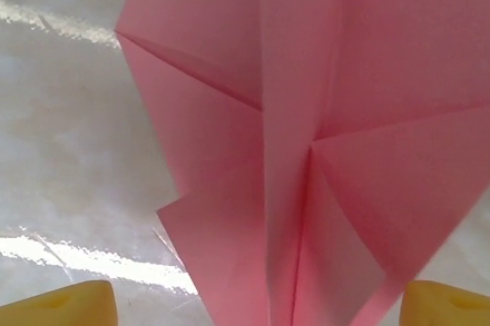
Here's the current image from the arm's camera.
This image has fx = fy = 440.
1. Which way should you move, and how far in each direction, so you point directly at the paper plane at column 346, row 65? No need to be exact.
24 millimeters to the right and 38 millimeters up
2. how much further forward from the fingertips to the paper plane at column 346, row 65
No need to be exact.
46 millimeters
